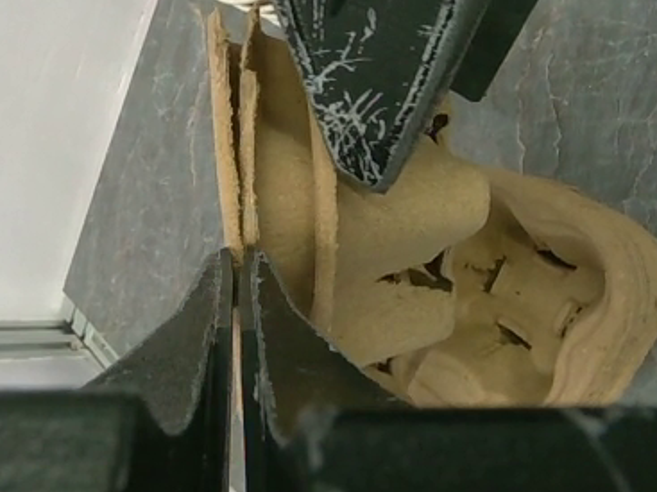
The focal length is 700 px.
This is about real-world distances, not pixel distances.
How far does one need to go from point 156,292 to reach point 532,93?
38.2cm

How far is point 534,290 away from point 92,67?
50.9cm

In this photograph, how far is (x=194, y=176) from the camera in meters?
0.624

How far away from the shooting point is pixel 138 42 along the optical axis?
694 mm

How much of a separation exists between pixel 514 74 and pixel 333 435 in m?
0.430

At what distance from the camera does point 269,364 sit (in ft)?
0.291

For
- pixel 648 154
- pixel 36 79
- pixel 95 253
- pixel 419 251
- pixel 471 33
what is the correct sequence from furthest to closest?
pixel 95 253 → pixel 36 79 → pixel 648 154 → pixel 419 251 → pixel 471 33

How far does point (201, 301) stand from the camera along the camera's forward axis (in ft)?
0.369

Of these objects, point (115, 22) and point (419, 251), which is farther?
point (115, 22)

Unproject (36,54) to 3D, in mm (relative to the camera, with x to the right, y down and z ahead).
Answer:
(-281, -184, 636)

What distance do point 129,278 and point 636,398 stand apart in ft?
1.505

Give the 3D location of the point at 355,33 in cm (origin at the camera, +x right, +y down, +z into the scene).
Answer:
(0.5, -3.9, 12.6)

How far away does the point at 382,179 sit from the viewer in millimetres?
141

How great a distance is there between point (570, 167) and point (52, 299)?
1.947 feet

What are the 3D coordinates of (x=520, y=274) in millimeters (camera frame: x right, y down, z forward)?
(95, 13, 367)

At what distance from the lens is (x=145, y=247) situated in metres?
0.665

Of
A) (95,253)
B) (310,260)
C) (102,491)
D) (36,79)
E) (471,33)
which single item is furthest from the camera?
(95,253)

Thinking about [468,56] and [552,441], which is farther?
[468,56]

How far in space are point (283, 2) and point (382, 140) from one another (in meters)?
0.032

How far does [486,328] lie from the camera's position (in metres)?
0.374

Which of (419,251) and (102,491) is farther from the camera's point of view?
(419,251)

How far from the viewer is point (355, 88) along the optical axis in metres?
0.132

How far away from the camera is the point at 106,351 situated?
27.85 inches
